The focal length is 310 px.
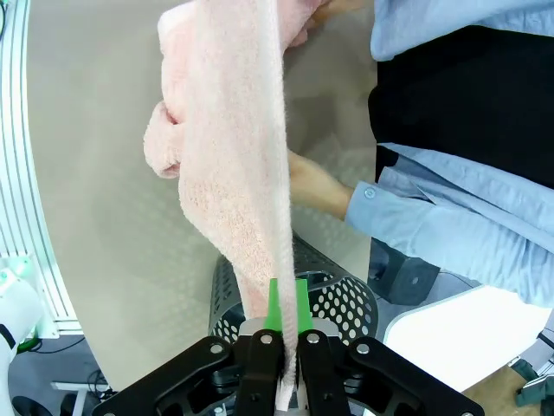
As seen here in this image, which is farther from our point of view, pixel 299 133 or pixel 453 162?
pixel 299 133

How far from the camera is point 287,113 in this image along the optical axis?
0.486 metres

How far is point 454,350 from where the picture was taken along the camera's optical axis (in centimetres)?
85.4

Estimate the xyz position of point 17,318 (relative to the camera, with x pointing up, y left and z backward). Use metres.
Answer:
(-0.235, 0.583, -0.495)

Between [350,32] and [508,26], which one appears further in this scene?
[350,32]

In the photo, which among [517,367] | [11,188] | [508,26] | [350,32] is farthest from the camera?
[517,367]

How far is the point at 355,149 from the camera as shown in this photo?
1.752 feet

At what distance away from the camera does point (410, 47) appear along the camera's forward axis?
1.274ft

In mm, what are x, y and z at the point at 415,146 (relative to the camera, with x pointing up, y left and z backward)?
(104, -216, -454)

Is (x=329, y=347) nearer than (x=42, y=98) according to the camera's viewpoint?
Yes

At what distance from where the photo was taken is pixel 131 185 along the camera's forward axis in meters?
0.456

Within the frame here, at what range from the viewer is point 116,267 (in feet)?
1.599

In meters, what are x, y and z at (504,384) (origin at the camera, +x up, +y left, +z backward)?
(-0.839, -1.106, -1.080)

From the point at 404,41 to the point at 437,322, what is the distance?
0.734m

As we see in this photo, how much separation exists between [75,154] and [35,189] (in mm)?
242

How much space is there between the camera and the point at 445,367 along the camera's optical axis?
0.873m

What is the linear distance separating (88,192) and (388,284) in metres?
1.241

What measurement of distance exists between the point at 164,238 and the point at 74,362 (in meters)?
1.663

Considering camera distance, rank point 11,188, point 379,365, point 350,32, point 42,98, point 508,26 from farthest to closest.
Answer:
1. point 11,188
2. point 350,32
3. point 42,98
4. point 508,26
5. point 379,365

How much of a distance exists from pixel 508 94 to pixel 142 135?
0.520 metres

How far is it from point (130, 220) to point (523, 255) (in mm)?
568

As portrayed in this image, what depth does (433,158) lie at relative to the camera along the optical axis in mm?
411

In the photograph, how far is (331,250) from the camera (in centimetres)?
58.5
